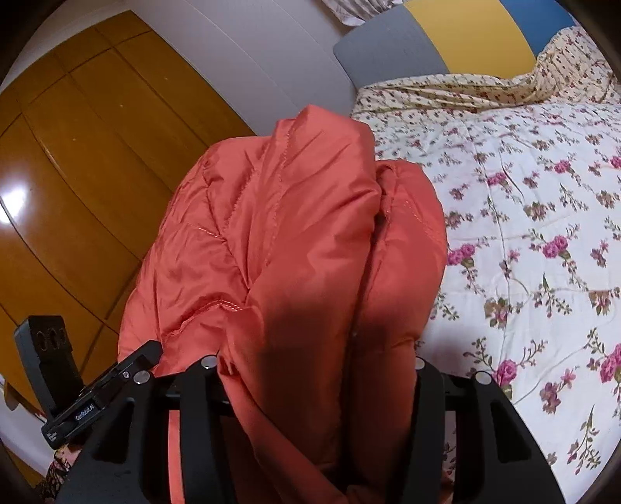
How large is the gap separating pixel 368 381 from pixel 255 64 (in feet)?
5.42

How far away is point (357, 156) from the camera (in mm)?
95

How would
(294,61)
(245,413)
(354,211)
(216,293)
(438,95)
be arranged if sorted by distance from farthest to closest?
(294,61) → (438,95) → (216,293) → (354,211) → (245,413)

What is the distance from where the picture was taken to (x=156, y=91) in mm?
1006

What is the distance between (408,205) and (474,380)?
8.1 cm

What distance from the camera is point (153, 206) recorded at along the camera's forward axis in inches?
41.81

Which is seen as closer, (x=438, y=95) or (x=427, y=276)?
(x=427, y=276)

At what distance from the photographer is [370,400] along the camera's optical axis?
63 millimetres

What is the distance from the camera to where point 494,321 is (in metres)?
0.13

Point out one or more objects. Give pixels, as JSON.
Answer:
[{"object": "wardrobe", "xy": [77, 185]}]

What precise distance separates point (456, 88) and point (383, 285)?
2.810ft

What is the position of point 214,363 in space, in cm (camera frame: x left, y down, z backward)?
(3.5, 3.8, -7.8)

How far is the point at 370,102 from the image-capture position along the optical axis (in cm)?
74.3

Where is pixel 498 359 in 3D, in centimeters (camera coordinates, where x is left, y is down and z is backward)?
(-12.4, 6.5, -11.0)

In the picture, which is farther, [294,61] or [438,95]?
[294,61]

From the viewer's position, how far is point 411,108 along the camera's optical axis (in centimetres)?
68.1

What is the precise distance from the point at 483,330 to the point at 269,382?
0.489 feet

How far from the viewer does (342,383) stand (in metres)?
0.07
